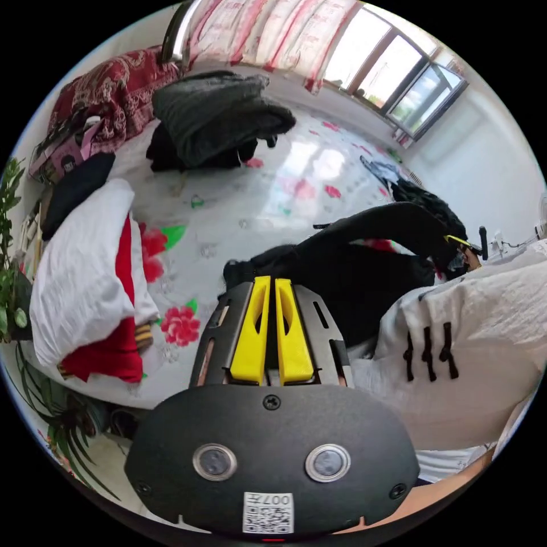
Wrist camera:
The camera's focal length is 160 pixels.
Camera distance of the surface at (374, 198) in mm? About 695 mm
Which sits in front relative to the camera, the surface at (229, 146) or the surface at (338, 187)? The surface at (229, 146)
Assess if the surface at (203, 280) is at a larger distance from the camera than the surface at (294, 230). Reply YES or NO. NO
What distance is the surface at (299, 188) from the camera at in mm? About 525 mm
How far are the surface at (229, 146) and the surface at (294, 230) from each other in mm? About 310 mm
